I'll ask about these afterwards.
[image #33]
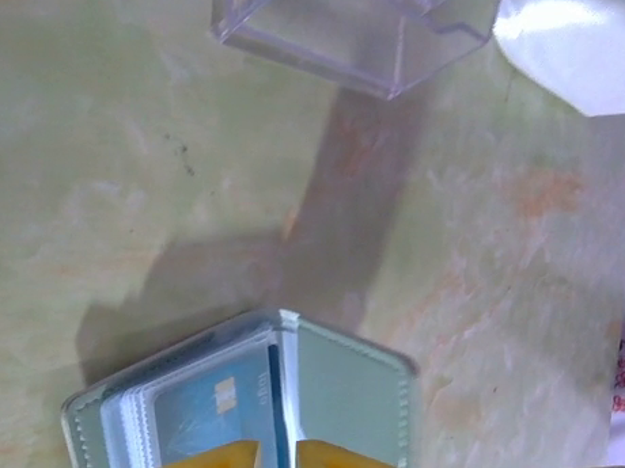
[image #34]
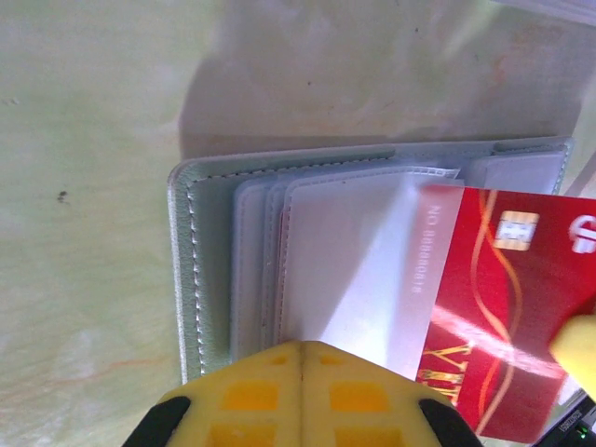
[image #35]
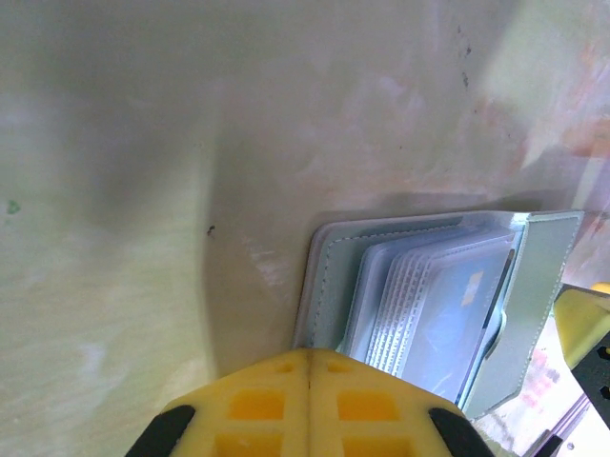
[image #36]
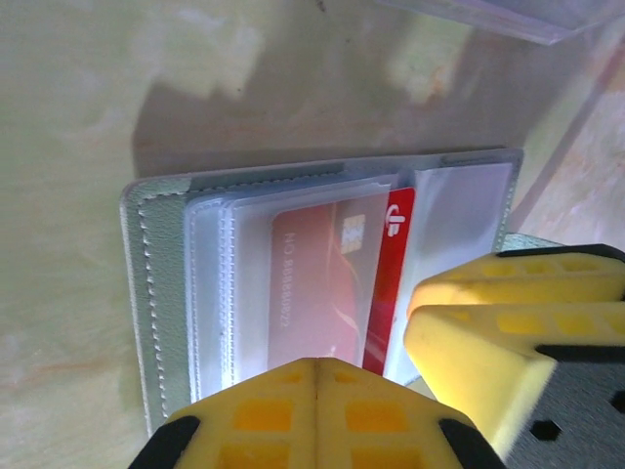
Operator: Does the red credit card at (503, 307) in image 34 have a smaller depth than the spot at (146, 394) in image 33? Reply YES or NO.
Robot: YES
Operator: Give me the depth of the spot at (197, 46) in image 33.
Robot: 0.173 m
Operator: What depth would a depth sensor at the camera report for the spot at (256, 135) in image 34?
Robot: 0.075 m
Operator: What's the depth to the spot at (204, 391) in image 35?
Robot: 0.070 m
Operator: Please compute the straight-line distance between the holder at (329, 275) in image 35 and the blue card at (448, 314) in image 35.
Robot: 0.043 m
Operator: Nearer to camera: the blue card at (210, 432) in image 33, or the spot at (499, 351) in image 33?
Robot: the blue card at (210, 432) in image 33
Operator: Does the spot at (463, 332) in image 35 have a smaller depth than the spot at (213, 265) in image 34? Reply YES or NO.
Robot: NO
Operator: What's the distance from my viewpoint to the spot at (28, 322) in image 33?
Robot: 0.137 m
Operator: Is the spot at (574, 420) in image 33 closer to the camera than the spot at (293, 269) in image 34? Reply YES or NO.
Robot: NO
